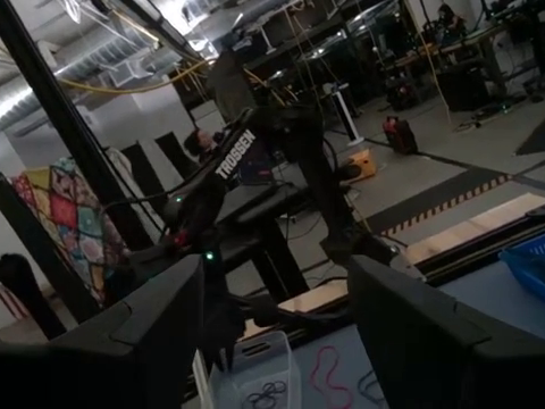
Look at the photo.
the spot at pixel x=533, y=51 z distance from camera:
4.02 m
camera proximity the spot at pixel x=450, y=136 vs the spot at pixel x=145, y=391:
The spot at pixel x=145, y=391
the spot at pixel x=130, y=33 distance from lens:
4.15 m
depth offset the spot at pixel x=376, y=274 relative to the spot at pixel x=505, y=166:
-2.83 m
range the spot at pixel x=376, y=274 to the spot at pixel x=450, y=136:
4.48 m
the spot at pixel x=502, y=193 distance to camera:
2.59 m
